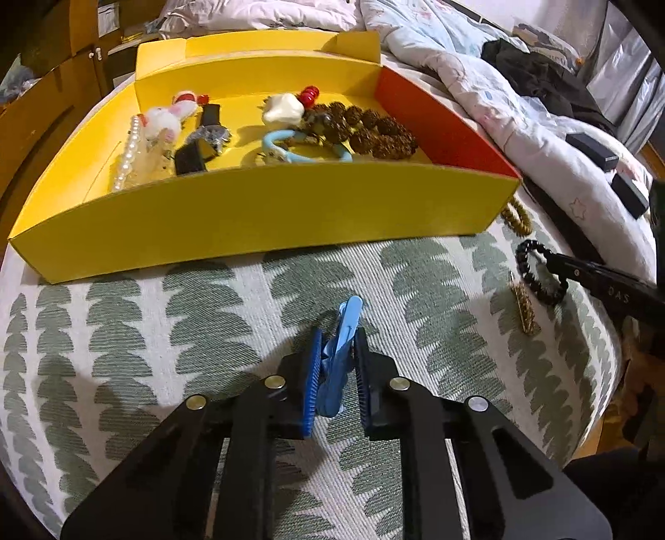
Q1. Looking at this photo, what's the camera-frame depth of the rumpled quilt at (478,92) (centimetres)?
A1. approximately 31.3 centimetres

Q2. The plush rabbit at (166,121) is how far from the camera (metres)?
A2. approximately 0.152 metres

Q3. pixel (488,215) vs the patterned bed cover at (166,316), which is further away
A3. pixel (488,215)

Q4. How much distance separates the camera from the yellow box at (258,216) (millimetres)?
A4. approximately 110 millimetres

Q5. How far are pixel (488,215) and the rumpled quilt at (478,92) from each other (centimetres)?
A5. approximately 35.2 centimetres

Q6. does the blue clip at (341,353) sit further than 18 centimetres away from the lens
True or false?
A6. false

